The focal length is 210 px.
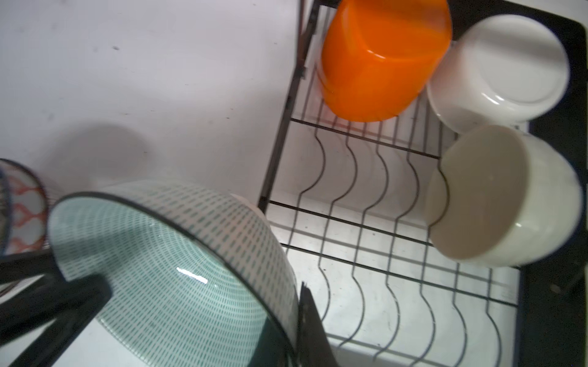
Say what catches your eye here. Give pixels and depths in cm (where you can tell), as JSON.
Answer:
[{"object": "white bowl", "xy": [499, 69], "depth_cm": 19.0}, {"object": "red-and-blue patterned bowl", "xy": [22, 210]}, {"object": "orange bowl", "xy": [382, 63], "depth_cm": 16.7}, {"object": "cream bowl", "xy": [496, 196], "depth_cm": 16.2}]

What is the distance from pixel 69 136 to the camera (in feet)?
0.807

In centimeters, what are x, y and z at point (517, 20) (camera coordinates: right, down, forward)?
(21.6, -14.5, 19.9)

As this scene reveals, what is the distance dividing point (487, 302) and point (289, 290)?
25.5 centimetres

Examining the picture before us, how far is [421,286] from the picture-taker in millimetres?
212

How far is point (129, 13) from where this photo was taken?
0.901ft

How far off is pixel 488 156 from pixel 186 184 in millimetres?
232

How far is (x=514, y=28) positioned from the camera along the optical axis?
197mm

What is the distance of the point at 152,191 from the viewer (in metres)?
0.064

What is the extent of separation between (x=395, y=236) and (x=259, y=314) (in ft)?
0.551

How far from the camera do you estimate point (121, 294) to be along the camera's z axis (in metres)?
0.110

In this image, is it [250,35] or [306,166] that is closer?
[306,166]

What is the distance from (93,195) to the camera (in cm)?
6.6

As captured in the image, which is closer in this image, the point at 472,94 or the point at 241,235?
the point at 241,235

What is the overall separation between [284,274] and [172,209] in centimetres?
4.3

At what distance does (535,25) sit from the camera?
0.198m

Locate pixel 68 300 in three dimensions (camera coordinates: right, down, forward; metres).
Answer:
(-0.088, 0.044, 0.081)

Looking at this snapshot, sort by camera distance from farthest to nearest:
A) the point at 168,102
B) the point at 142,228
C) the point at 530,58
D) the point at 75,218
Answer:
the point at 168,102 > the point at 530,58 > the point at 142,228 > the point at 75,218
